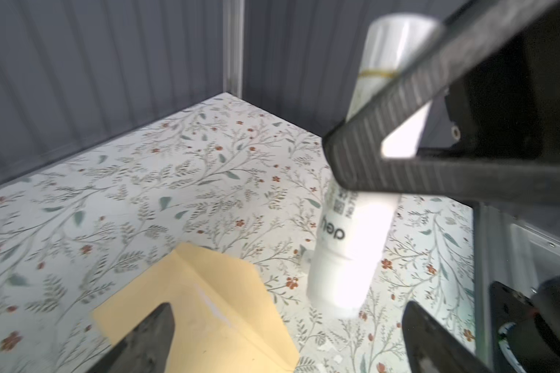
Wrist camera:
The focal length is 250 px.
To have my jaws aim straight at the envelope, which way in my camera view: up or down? Down
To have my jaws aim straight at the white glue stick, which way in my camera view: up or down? Up
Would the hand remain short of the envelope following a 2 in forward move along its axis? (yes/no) Yes
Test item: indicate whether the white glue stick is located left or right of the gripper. Right
